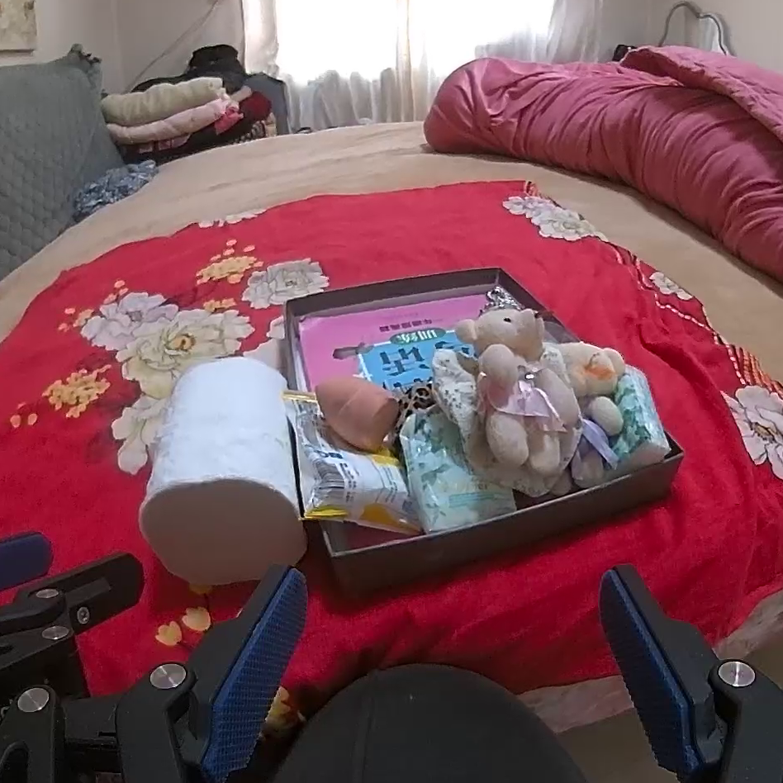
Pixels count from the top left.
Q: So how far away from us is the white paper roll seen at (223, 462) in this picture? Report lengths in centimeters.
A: About 24.2 cm
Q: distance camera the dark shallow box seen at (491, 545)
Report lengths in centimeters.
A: About 28.0 cm
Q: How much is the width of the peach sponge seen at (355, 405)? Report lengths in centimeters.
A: About 5.3 cm
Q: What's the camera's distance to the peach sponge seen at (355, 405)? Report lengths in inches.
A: About 11.6 in
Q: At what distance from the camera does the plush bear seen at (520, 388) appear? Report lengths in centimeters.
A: About 26.7 cm
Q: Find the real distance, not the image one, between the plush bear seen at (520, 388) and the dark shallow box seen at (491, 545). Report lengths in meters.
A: About 0.088 m
